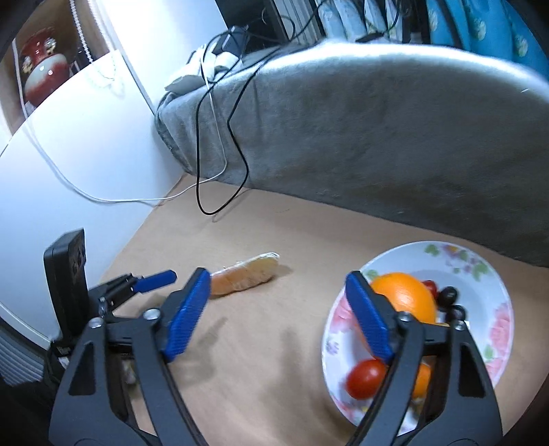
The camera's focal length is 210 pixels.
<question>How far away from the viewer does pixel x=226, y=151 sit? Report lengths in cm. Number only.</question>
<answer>32.8</answer>
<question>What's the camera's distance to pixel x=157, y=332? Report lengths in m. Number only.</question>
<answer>0.062</answer>
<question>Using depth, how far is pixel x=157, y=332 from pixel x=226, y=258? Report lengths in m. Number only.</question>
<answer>0.216</answer>
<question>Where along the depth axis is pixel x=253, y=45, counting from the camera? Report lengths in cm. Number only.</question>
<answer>28.8</answer>
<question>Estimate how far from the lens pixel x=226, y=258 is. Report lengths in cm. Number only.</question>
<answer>27.7</answer>
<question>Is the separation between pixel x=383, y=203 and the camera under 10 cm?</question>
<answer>no</answer>
